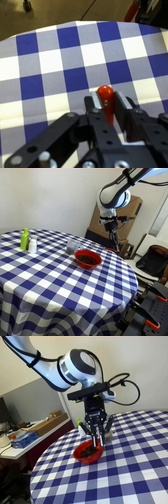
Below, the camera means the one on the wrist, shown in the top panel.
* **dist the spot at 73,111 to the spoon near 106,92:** 5.8 in
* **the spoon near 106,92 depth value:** 6.5 in
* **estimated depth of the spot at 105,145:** 3.4 in
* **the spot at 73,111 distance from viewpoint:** 11.9 in
